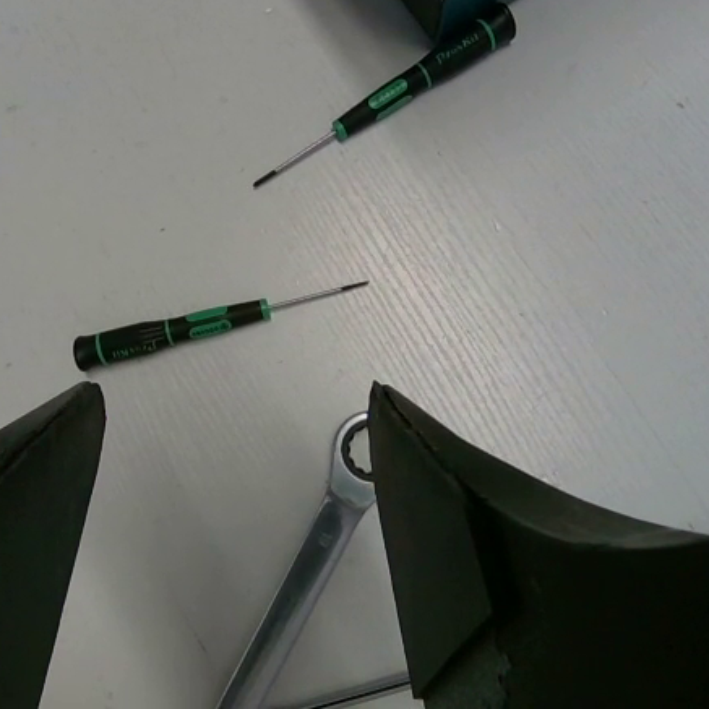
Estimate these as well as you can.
Would a robot that believes the black-green screwdriver seen at (128, 343) is further left than the black-handled screwdriver seen at (494, 31) in this view be mistaken?
a. yes b. no
-> b.
If a tracker's offset is estimated x minus true x (rightward positive), and it put the estimate on the black-green screwdriver seen at (128, 343) when the truth was the black-handled screwdriver seen at (494, 31), is the offset negative or positive?
a. negative b. positive
-> a.
Scanning the photo from top to bottom, which of the black-green screwdriver seen at (128, 343) or the black-handled screwdriver seen at (494, 31) would you reach first?
a. the black-handled screwdriver b. the black-green screwdriver
-> a.
